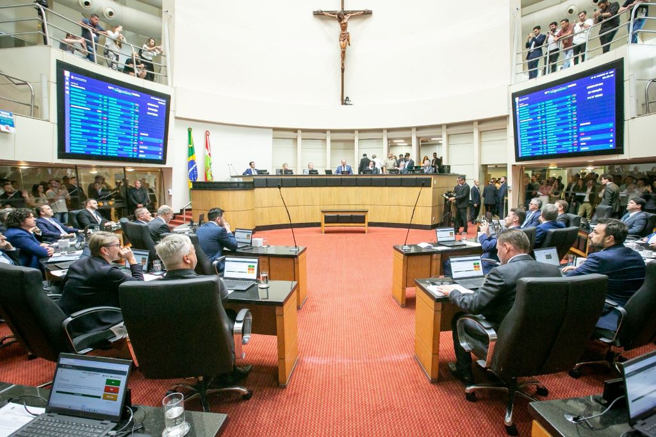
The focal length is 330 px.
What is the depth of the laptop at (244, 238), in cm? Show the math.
Edge pixels: (240, 228), (240, 247)
Real span ≈ 26.5 cm
Span in pixels = 247 − 228 = 19 px
Distance = focal length × real span / span in pixels = 330 × 26.5 / 19 = 460.3 cm
